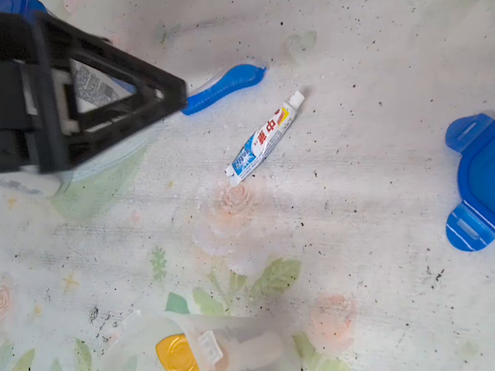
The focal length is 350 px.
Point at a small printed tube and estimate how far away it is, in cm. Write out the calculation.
Pixel: (259, 146)
Edges: (229, 180), (304, 96)
Apparent size = sqrt((304 - 229)**2 + (180 - 96)**2) = 113 px
True size ~ 10.7 cm
Distance from the camera = focal length * true size / apparent size = 350 * 10.7 / 113 = 33.1 cm
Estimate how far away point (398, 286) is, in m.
0.285
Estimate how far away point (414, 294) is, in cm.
27.9
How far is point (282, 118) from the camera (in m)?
0.336
